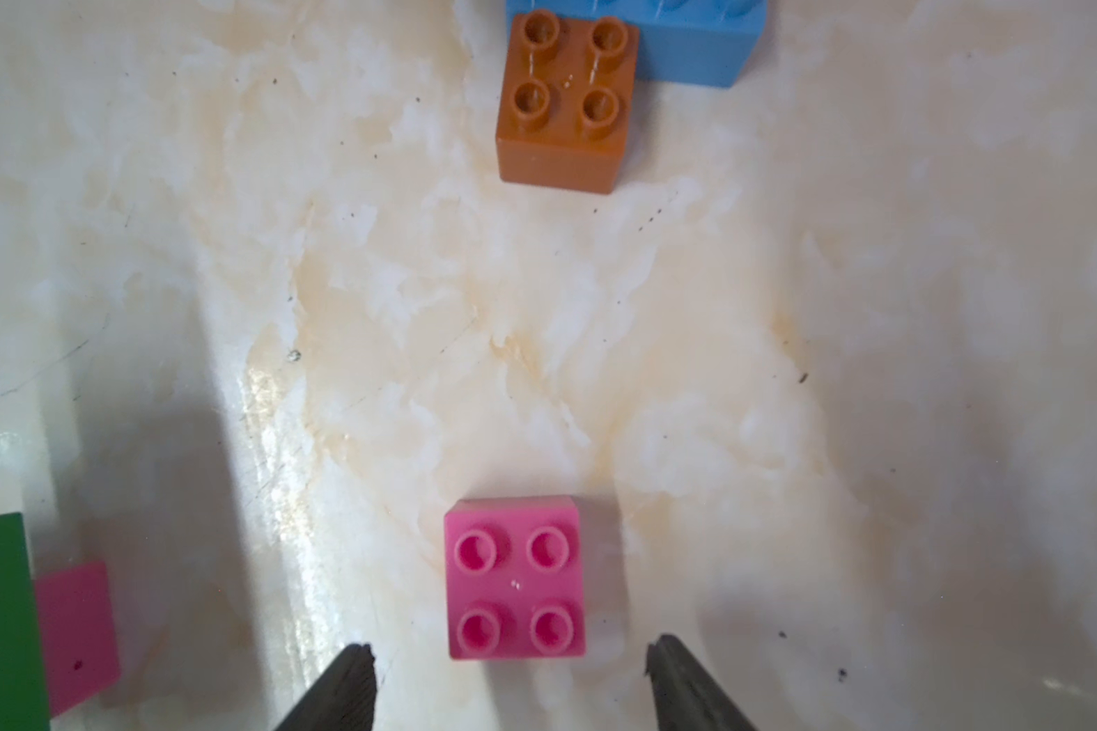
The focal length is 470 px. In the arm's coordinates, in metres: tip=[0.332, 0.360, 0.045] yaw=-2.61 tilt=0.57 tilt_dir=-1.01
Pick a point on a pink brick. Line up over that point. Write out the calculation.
Pink brick: at (515, 579)
Going straight down, the gripper lands at: (517, 647)
Error right in the picture ≈ -0.001 m
Error up in the picture ≈ 0.014 m
Picture right, in the arm's axes = (cos(yaw), sin(yaw)) = (cos(-2.61), sin(-2.61)) = (-0.862, -0.507)
Picture up, in the arm's axes = (-sin(yaw), cos(yaw)) = (0.507, -0.862)
Move = error right * picture right + error up * picture up = -0.001 * (-0.862, -0.507) + 0.014 * (0.507, -0.862) = (0.008, -0.012) m
Goal = tip + move = (0.332, 0.360) + (0.008, -0.012) = (0.340, 0.348) m
Length of the move = sqrt(0.008^2 + (-0.012)^2) = 0.014 m
Lined up already (within 0.02 m)? 0.014 < 0.02, so yes
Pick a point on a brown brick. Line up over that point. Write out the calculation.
Brown brick: at (568, 102)
Going straight down, the gripper lands at: (517, 647)
Error right in the picture ≈ 0.011 m
Error up in the picture ≈ 0.123 m
Picture right, in the arm's axes = (cos(yaw), sin(yaw)) = (cos(-2.61), sin(-2.61)) = (-0.862, -0.507)
Picture up, in the arm's axes = (-sin(yaw), cos(yaw)) = (0.507, -0.862)
Move = error right * picture right + error up * picture up = 0.011 * (-0.862, -0.507) + 0.123 * (0.507, -0.862) = (0.053, -0.112) m
Goal = tip + move = (0.332, 0.360) + (0.053, -0.112) = (0.385, 0.248) m
Length of the move = sqrt(0.053^2 + (-0.112)^2) = 0.124 m
Lined up already (within 0.02 m)? 0.124 >= 0.02, so no
